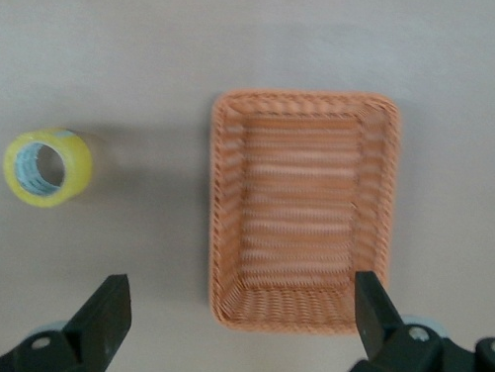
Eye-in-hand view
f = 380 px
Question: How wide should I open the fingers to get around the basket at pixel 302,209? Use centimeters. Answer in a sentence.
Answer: My estimate is 24.4 centimeters.

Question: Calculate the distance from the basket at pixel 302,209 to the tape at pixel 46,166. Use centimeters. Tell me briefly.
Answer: Roughly 40.2 centimeters in a straight line.

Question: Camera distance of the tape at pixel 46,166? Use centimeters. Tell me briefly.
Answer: Roughly 59.1 centimeters.

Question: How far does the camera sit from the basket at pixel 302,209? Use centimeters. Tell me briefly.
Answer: Looks like 57.6 centimeters.

